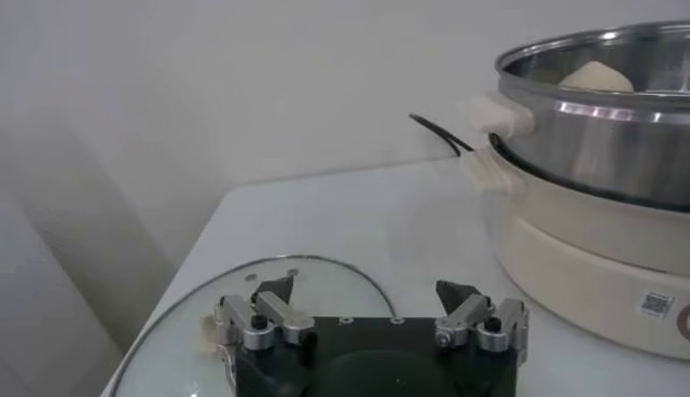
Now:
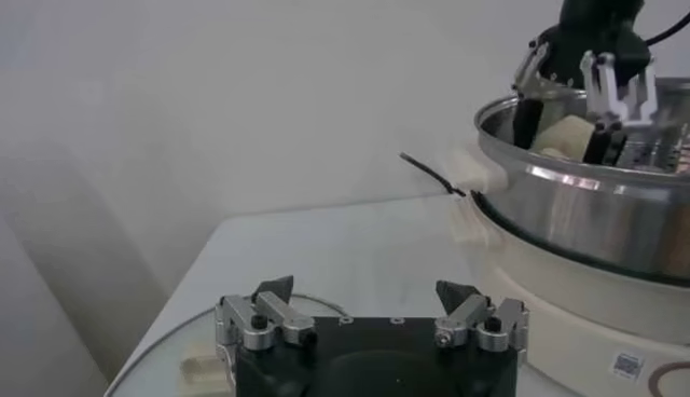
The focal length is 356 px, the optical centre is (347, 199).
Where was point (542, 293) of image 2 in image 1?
[567, 237]
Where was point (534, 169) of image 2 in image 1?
[562, 106]
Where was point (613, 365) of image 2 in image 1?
[641, 304]
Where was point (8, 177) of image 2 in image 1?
[8, 151]
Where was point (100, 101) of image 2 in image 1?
[100, 69]
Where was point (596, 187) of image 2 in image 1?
[629, 117]
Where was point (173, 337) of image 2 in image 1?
[188, 299]
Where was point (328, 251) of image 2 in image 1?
[339, 216]
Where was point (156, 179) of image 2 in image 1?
[161, 150]
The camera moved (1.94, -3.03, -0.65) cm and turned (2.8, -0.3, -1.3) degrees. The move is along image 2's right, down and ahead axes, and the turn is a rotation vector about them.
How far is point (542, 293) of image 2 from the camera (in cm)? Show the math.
Same point in image 1: (567, 237)
Lens distortion: small
With the camera's turn undone = (567, 237) rotated by (-2.8, 0.3, 1.3) degrees = (570, 260)
Disparity in y = 260 − 293 = -33 px
Pixels from centre = 260 − 199 = 61 px
Depth = (focal length × move down − pixels from centre × move ahead) / disparity = (356 × (-3.03) − 61 × (-0.65)) / (-33) = (-1078.68 − (-39.65)) / (-33) = -1039.03 / (-33) = 31.5 cm
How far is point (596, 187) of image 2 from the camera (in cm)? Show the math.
Same point in image 1: (629, 117)
Lens distortion: small
With the camera's turn undone = (629, 117) rotated by (-2.8, 0.3, 1.3) degrees = (631, 141)
Disparity in y = 141 − 187 = -46 px
Pixels from centre = 141 − 199 = -58 px
Depth = (focal length × move down − pixels from centre × move ahead) / disparity = (356 × (-3.03) − (-58) × (-0.65)) / (-46) = (-1078.68 − 37.7) / (-46) = -1116.38 / (-46) = 24.3 cm
